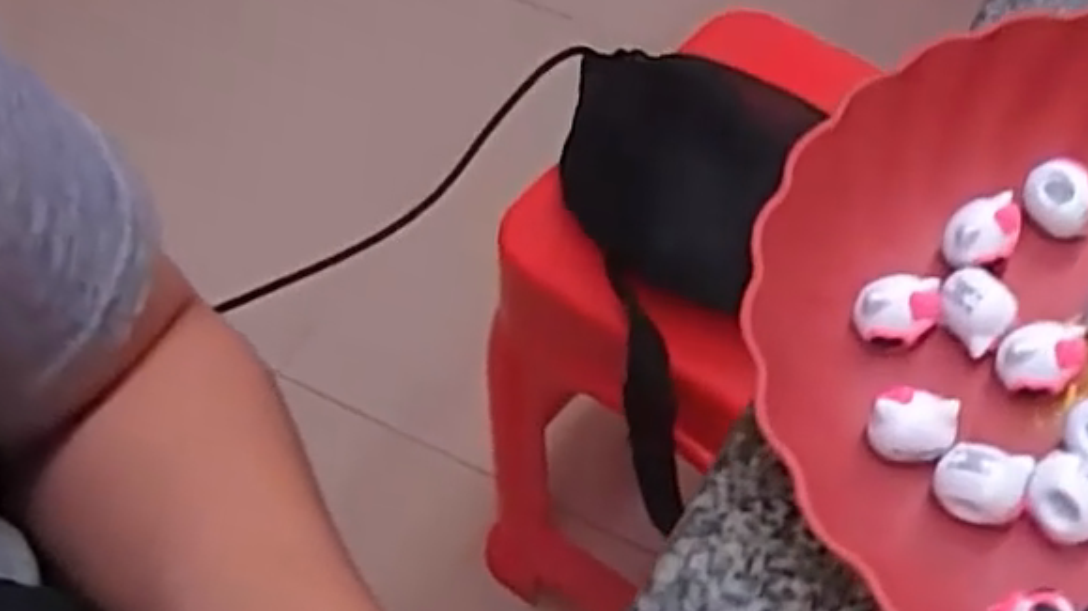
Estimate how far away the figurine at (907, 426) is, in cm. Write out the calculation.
Edge pixels: (866, 426), (959, 426)
True span ≈ 2.8 cm
Span in the image = 959 - 866 = 93 px
Focal length ≈ 1160 px
Depth = focal length × true span / span in the image = 1160 × 2.8 / 93 = 34.9 cm
